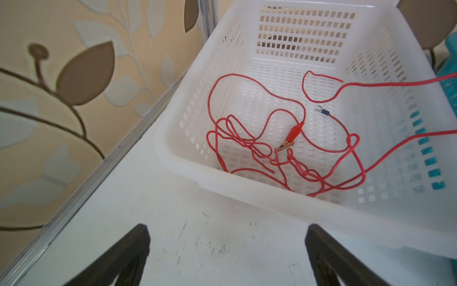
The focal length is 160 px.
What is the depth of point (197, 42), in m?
0.445
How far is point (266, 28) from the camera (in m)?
0.329
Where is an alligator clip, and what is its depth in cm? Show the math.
Location: (293, 135)
Opposite edges: (282, 150), (303, 121)
Size in the image = sqrt((303 - 282)**2 + (150 - 121)**2) = 36 px
Real size ~ 6.0 cm
Depth = focal length * real size / size in the image = 160 * 6.0 / 36 = 26.7 cm
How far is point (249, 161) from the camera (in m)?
0.244
